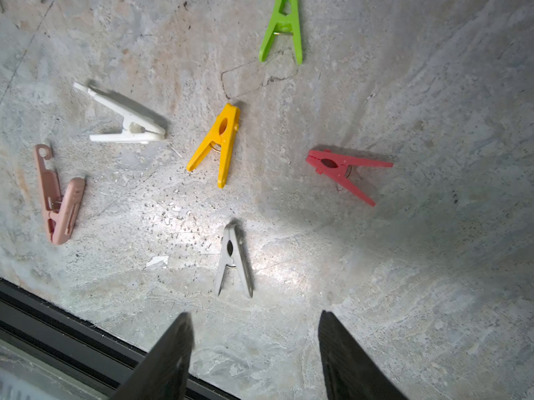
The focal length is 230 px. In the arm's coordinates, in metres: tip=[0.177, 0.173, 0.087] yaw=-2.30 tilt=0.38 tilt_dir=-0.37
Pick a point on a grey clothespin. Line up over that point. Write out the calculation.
Grey clothespin: pixel (233, 261)
Going straight down, the gripper lands at: (267, 252)
Error right in the picture ≈ -0.027 m
Error up in the picture ≈ -0.006 m
Picture right, in the arm's axes = (cos(yaw), sin(yaw)) = (cos(-2.30), sin(-2.30)) = (-0.666, -0.746)
Picture up, in the arm's axes = (-sin(yaw), cos(yaw)) = (0.746, -0.666)
Move = error right × picture right + error up × picture up = -0.027 × (-0.666, -0.746) + (-0.006) × (0.746, -0.666) = (0.014, 0.024) m
New position = tip + move = (0.177, 0.173) + (0.014, 0.024) = (0.191, 0.197) m
Length of the move = √(0.014² + 0.024²) = 0.028 m
Lined up before the move (within 0.02 m)? 0.028 ≥ 0.02, so no
